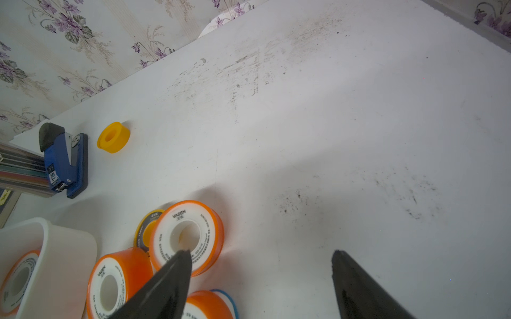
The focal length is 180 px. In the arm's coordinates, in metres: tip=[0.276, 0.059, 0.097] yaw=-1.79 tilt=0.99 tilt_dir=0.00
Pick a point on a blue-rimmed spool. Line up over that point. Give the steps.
Blue-rimmed spool: pixel (229, 303)
Spot straight below the gripper: (288, 261)
Error right in the image ≈ -0.056 m
Error up in the image ≈ -0.033 m
Image right, in the arm's axes = (cos(yaw), sin(yaw)) = (cos(-1.79), sin(-1.79)) = (-0.217, -0.976)
Image up, in the arm's axes = (-sin(yaw), cos(yaw)) = (0.976, -0.217)
Move = error right · image right + error up · image up = -0.056 · (-0.217, -0.976) + (-0.033) · (0.976, -0.217) = (-0.020, 0.062) m
New position = tip + move = (0.276, 0.059) + (-0.020, 0.062) = (0.256, 0.121) m
Length of the move = √((-0.020)² + 0.062²) = 0.065 m
Lined up already (within 0.02 m)? 0.065 ≥ 0.02, so no
